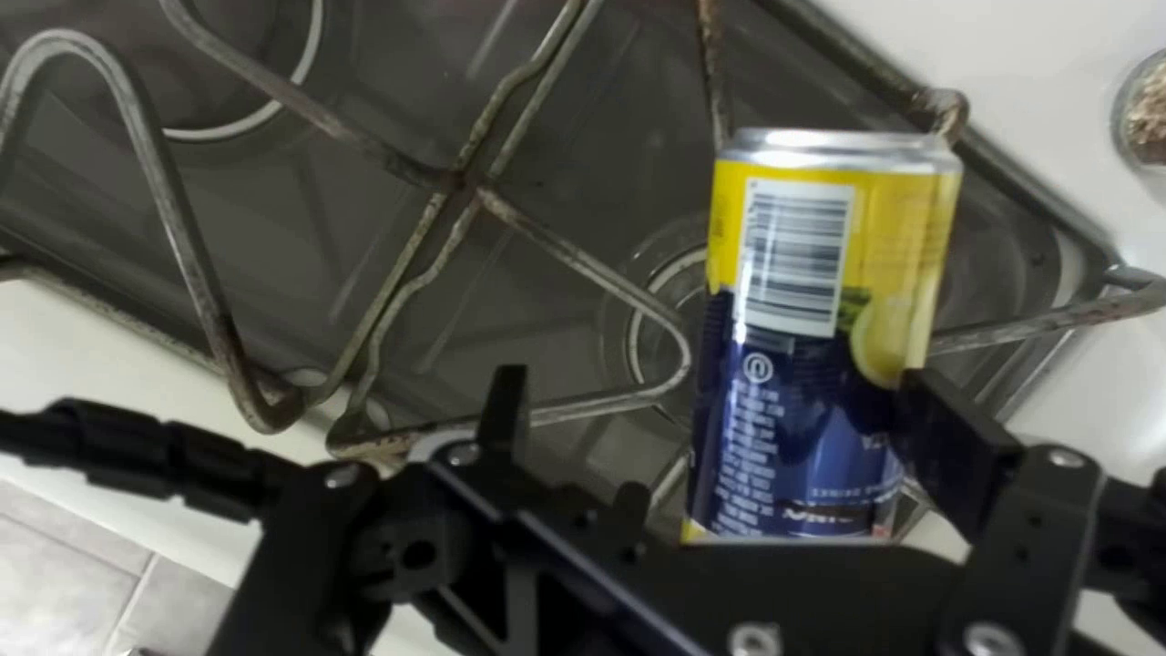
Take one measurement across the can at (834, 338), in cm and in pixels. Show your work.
Real size: about 5.3 cm
Edge pixels: (704, 327), (926, 347)
Size in the image = sqrt((926 - 704)^2 + (347 - 327)^2) = 223 px
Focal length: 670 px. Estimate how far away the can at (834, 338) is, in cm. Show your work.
Depth = focal length * real size / size in the image = 670 * 5.3 / 223 = 15.9 cm
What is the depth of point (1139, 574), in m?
0.112
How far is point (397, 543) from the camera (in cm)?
11.2
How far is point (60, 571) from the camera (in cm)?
124.6
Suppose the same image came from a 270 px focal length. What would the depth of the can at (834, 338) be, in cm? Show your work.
Depth = focal length * real size / size in the image = 270 * 5.3 / 223 = 6.4 cm
